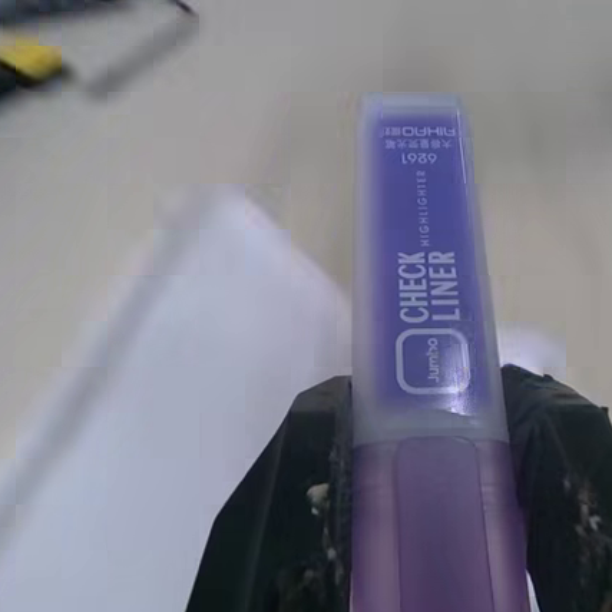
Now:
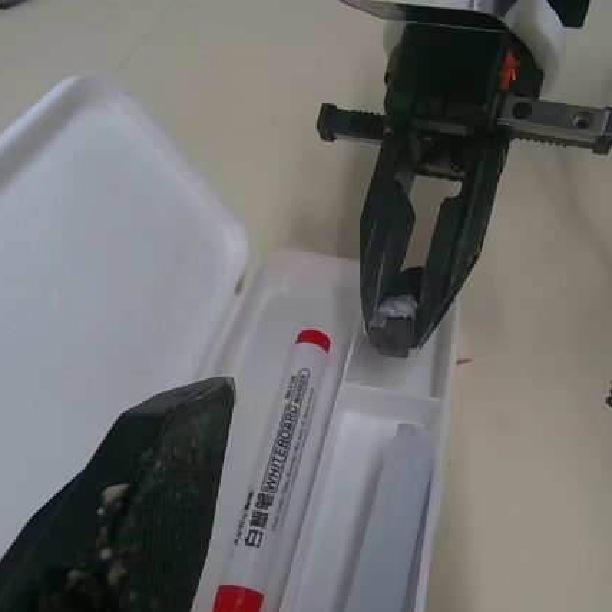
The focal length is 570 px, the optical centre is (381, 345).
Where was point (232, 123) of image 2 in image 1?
[313, 177]
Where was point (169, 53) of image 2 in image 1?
[245, 111]
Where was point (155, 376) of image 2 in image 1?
hidden
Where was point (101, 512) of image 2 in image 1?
on the gripper
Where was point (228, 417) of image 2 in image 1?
on the gripper
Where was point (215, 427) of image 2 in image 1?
on the gripper
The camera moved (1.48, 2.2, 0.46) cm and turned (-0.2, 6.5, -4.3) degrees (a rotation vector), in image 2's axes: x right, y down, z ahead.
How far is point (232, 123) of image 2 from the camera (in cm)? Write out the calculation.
In image 1: (313, 177)
Lens distortion: small
Without the rotation = (313, 177) rotated by (0.2, -6.5, 4.3) degrees = (259, 164)
Parallax in y = 164 - 123 = 41 px
Pixels from centre = 164 - 345 = -181 px
Depth = (focal length × move down - pixels from centre × move ahead) / parallax = (570 × 2.2 - (-181) × 0.46) / 41 = (1254 - (-83.26)) / 41 = 1337.26 / 41 = 32.6 cm
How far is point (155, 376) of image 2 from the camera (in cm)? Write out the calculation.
In image 1: hidden, so can't triangulate
Estimated depth ≈ 19.2 cm
